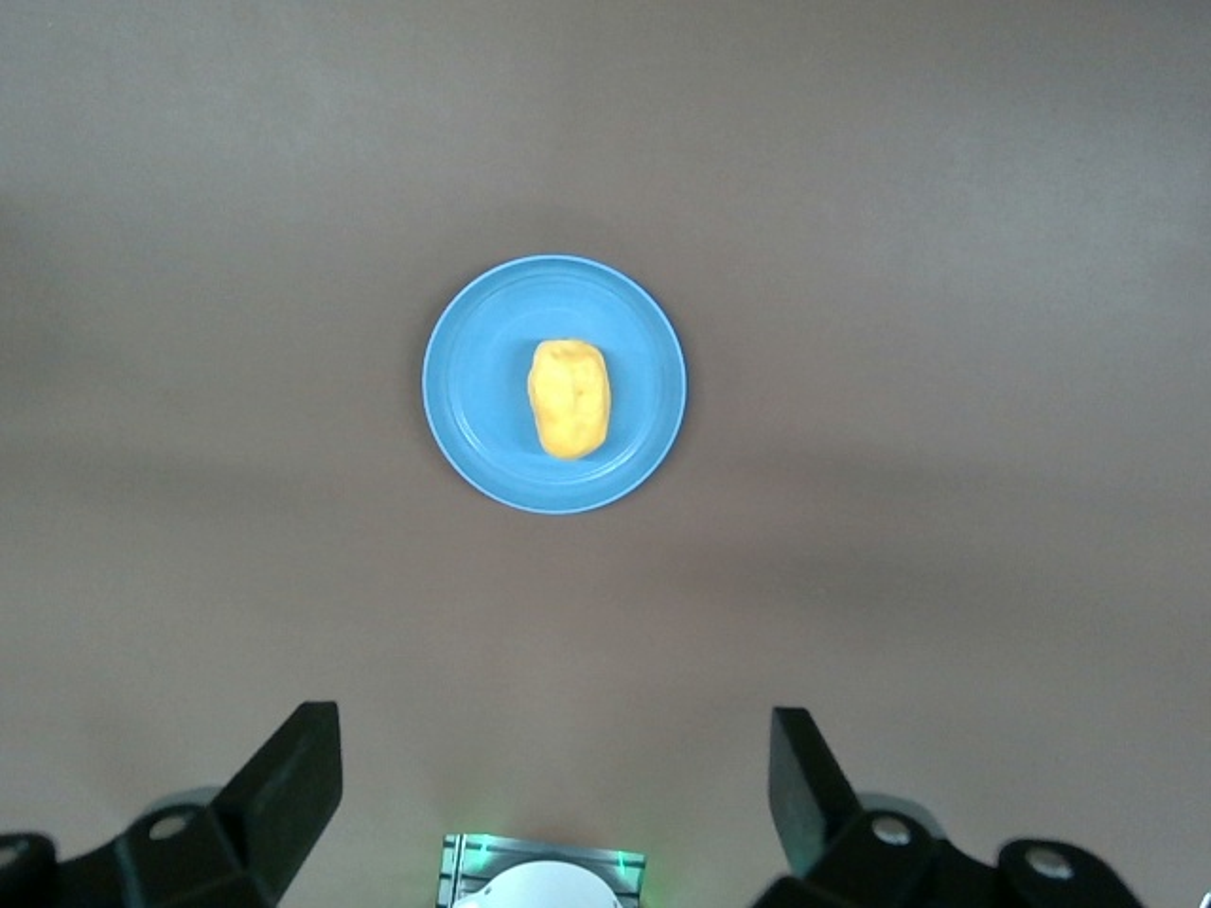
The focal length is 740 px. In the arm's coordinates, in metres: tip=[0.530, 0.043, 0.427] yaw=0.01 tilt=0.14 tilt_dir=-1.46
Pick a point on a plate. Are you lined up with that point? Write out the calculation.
Plate: at (472, 381)
Spot straight below the gripper: (582, 406)
Error right in the picture ~ -0.087 m
Error up in the picture ~ 0.013 m
Picture right, in the arm's axes = (cos(yaw), sin(yaw)) = (cos(0.01), sin(0.01)) = (1.000, 0.010)
Picture up, in the arm's axes = (-sin(yaw), cos(yaw)) = (-0.010, 1.000)
Move = error right * picture right + error up * picture up = -0.087 * (1.000, 0.010) + 0.013 * (-0.010, 1.000) = (-0.087, 0.012) m
Goal = tip + move = (0.530, 0.043) + (-0.087, 0.012) = (0.443, 0.055) m
Length of the move = sqrt((-0.087)**2 + 0.012**2) = 0.088 m
Lined up (within 0.02 m)? 0.088 >= 0.02, so no
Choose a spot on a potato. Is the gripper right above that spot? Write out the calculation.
Potato: at (568, 396)
Spot straight below the gripper: (582, 406)
Error right in the picture ~ -0.010 m
Error up in the picture ~ 0.008 m
Picture right, in the arm's axes = (cos(yaw), sin(yaw)) = (cos(0.01), sin(0.01)) = (1.000, 0.010)
Picture up, in the arm's axes = (-sin(yaw), cos(yaw)) = (-0.010, 1.000)
Move = error right * picture right + error up * picture up = -0.010 * (1.000, 0.010) + 0.008 * (-0.010, 1.000) = (-0.010, 0.008) m
Goal = tip + move = (0.530, 0.043) + (-0.010, 0.008) = (0.520, 0.051) m
Length of the move = sqrt((-0.010)**2 + 0.008**2) = 0.013 m
Lined up (within 0.02 m)? 0.013 < 0.02, so yes
